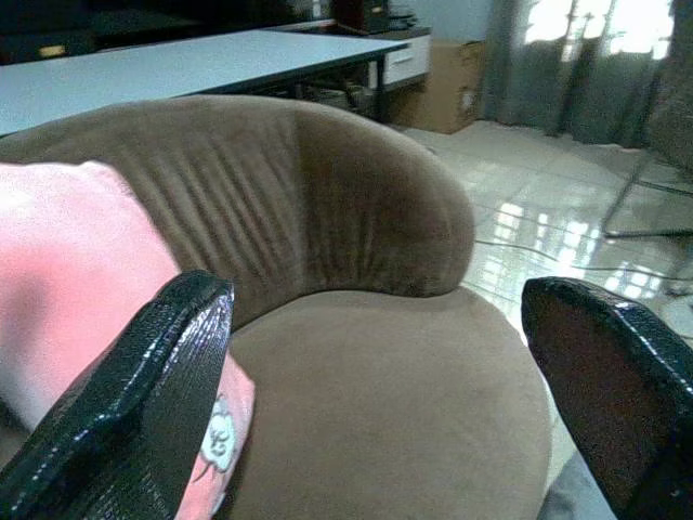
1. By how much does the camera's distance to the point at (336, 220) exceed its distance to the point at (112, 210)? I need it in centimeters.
Around 24.1 centimeters, I think.
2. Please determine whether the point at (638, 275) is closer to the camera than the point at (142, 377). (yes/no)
no
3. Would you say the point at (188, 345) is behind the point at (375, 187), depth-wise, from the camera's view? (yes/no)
no
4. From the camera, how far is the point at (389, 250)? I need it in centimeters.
Depth: 63.4 centimeters.
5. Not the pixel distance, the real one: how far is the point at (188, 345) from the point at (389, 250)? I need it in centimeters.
Roughly 56.7 centimeters.
